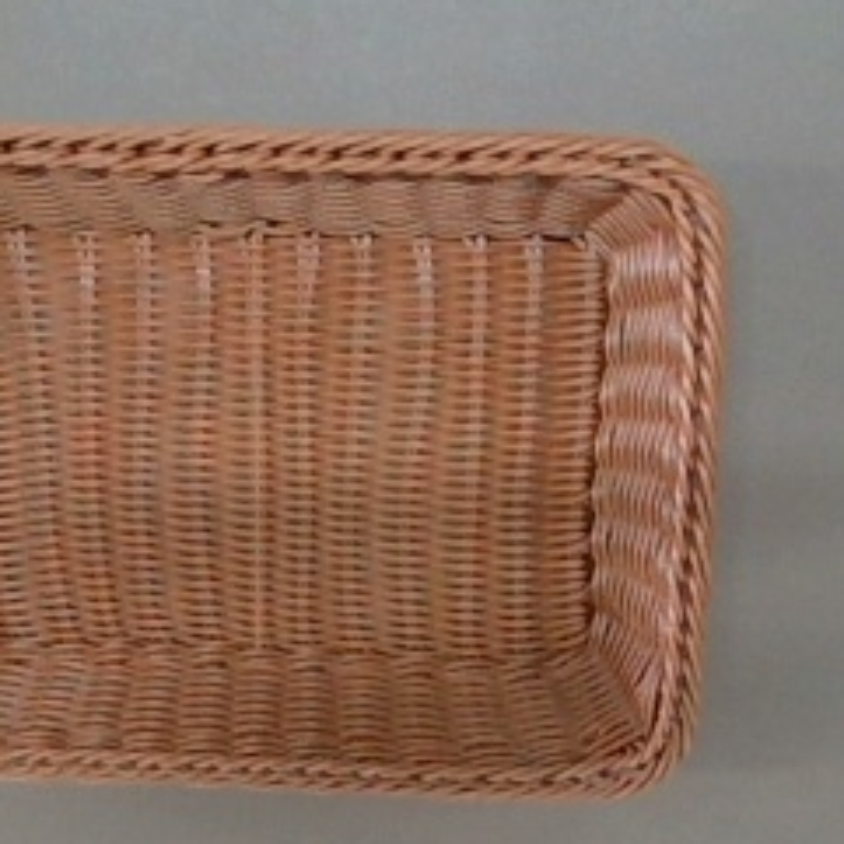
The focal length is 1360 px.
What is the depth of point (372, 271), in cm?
53.5
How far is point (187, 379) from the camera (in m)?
0.549
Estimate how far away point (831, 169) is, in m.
0.520
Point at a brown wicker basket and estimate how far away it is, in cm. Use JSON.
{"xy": [239, 148], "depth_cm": 47.0}
